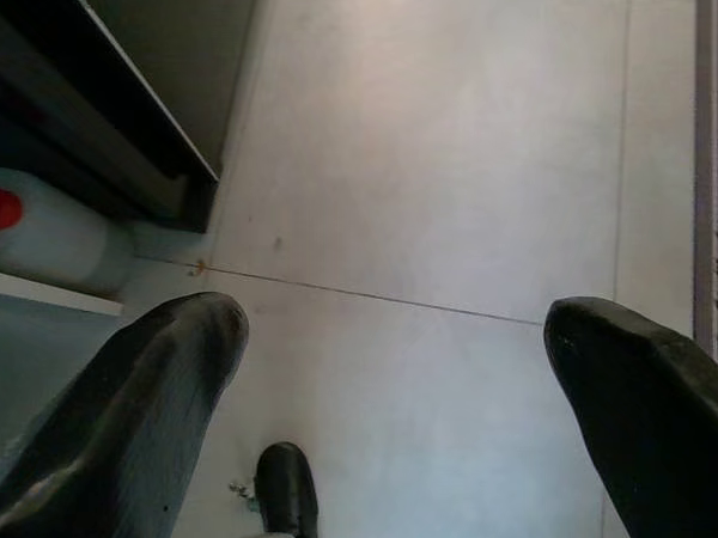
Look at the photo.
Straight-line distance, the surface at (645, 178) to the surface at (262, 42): 62 cm.
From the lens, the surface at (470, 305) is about 68 cm away.
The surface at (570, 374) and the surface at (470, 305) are 60 cm apart.
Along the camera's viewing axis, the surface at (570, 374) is 9 cm out.
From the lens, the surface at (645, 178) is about 72 cm away.
